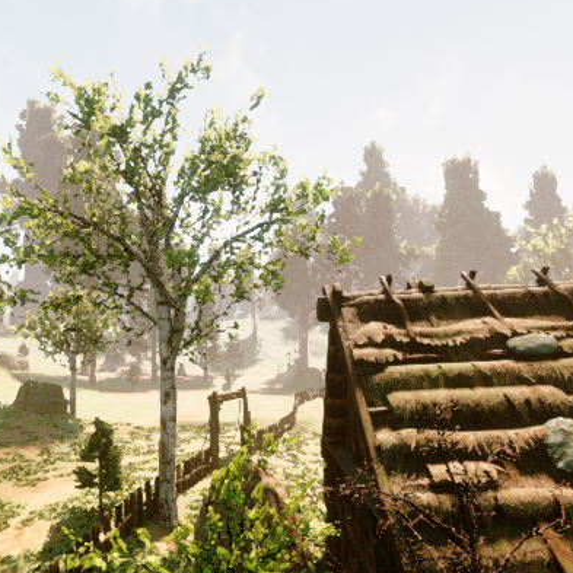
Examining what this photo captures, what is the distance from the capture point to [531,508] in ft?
24.0

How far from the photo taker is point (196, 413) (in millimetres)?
49076

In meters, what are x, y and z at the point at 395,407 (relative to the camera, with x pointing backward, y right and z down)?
(-8.77, 1.93, 2.21)

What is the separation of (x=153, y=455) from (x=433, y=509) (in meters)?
22.5

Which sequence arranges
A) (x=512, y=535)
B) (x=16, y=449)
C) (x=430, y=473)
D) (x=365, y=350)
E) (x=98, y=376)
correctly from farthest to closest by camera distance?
(x=98, y=376) > (x=16, y=449) > (x=365, y=350) > (x=430, y=473) > (x=512, y=535)

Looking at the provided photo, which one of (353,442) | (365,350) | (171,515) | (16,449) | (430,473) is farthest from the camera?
(16,449)

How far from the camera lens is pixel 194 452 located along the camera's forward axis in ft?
87.8

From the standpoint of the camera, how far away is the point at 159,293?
17.1 meters

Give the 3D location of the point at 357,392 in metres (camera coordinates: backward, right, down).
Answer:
(-9.22, 1.32, 2.06)

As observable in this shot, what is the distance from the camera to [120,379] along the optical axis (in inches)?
2934

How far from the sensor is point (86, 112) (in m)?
12.6

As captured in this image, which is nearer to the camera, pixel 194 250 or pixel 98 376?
pixel 194 250

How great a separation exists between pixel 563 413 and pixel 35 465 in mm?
24918

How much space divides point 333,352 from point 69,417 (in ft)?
98.3

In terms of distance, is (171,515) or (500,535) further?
(171,515)

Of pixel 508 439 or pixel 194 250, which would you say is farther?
pixel 194 250

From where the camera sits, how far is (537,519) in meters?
7.24

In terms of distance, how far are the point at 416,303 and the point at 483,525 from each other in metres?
5.08

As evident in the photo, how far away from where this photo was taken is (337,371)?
12885 millimetres

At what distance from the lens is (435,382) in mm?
9330

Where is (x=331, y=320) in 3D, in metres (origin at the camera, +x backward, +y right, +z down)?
(-11.15, 1.00, 0.80)

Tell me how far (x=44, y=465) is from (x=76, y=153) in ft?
198

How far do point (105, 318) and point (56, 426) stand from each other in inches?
336
